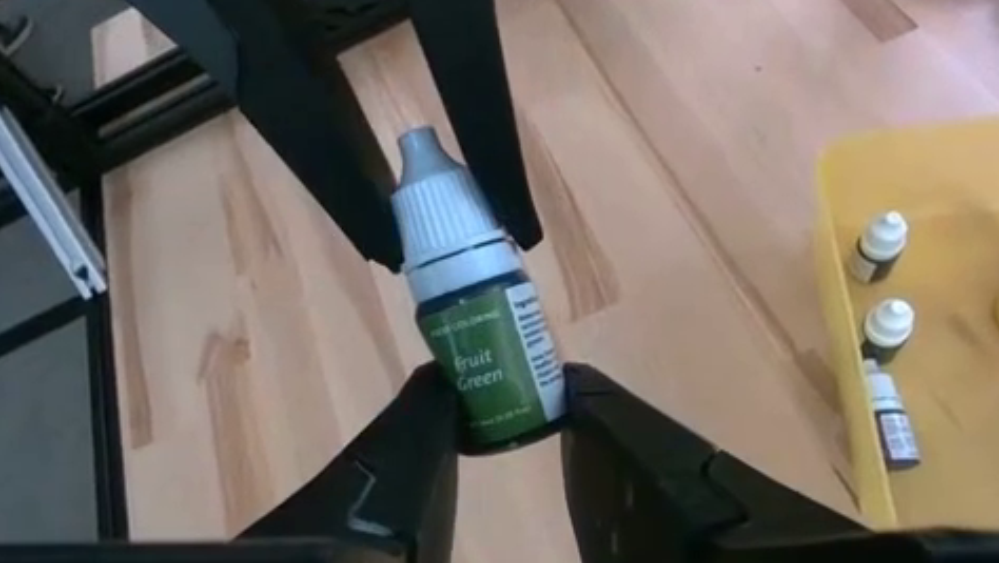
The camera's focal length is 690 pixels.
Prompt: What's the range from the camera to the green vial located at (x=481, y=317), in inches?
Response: The green vial located at (x=481, y=317) sits about 3.6 in away.

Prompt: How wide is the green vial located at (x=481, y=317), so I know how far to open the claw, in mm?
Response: About 15 mm, judging by the image.

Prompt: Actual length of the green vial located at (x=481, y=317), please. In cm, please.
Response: Estimated 4.8 cm.

